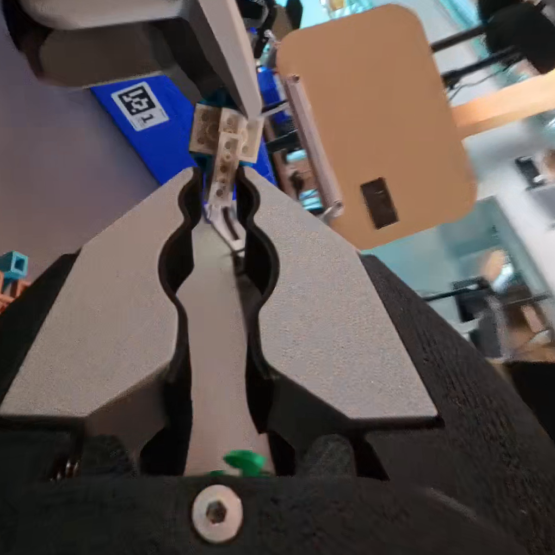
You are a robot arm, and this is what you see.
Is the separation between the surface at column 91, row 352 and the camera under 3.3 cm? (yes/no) No.
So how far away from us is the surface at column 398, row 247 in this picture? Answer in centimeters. 431.4 cm.
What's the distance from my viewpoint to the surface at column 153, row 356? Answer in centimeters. 7.4 cm.
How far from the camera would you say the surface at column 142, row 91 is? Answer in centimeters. 30.3 cm.
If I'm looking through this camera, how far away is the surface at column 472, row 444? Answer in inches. 2.7 in.
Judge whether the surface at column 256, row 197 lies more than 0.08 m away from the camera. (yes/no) Yes.
